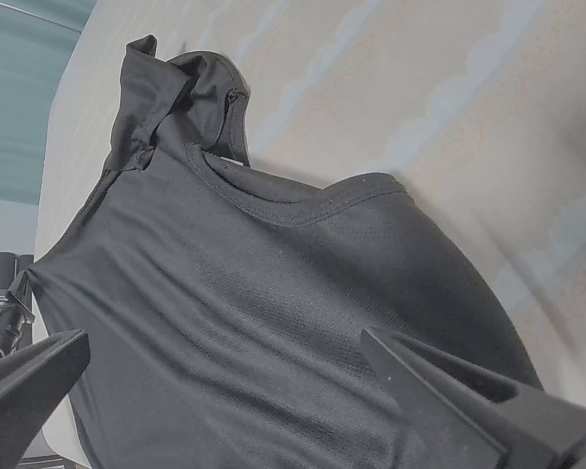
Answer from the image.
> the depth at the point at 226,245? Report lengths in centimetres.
19.8
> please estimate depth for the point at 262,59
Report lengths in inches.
7.8
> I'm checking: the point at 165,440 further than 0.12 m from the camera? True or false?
True.
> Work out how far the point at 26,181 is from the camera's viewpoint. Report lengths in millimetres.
1663
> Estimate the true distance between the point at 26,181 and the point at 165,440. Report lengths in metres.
2.449
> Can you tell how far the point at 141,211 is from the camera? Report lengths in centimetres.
27.0
